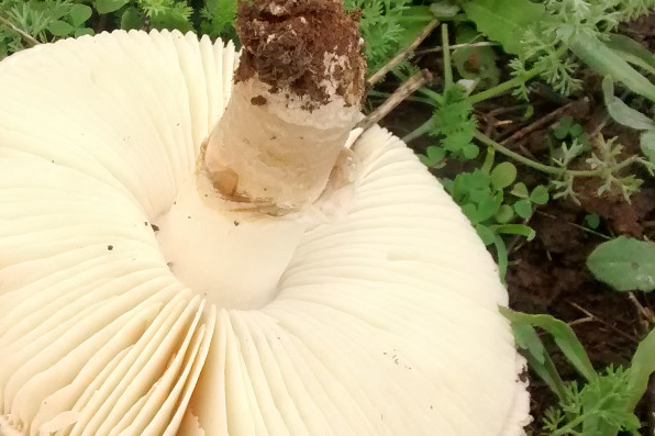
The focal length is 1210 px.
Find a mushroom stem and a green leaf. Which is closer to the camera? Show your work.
Mushroom stem: at (287, 98), depth ≈ 17.7 cm
Green leaf: at (559, 339), depth ≈ 25.6 cm
Compare the depths: 17.7 < 25.6
Answer: mushroom stem
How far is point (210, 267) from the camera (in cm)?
21.0
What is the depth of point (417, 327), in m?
0.20
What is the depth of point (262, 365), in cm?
19.5
